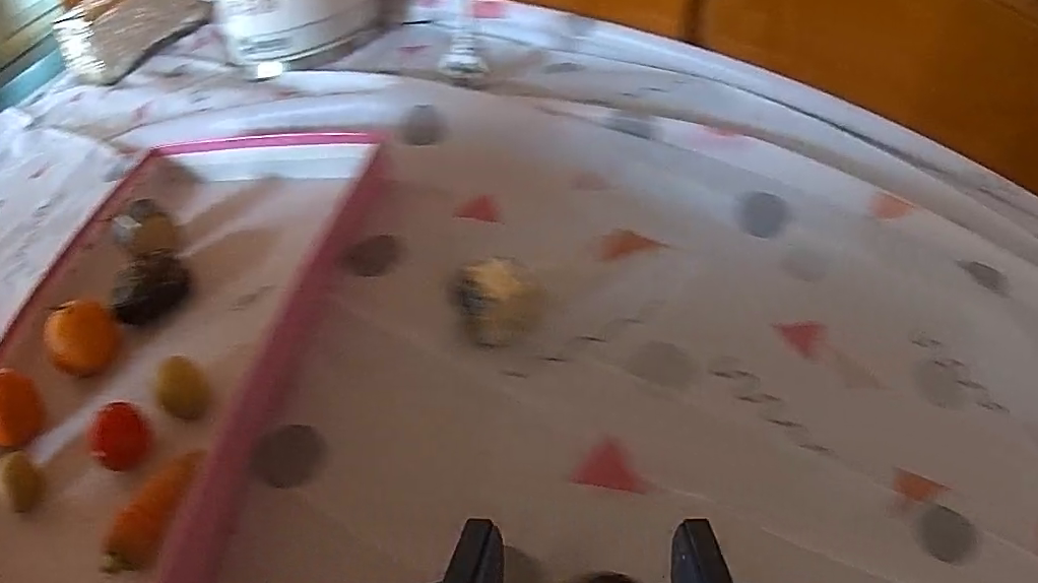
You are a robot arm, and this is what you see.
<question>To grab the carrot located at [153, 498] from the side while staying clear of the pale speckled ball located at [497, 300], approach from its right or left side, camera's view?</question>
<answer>left</answer>
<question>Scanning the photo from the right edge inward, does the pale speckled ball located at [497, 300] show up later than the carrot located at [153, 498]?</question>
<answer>no</answer>
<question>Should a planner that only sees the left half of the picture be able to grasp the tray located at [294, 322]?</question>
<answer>yes</answer>
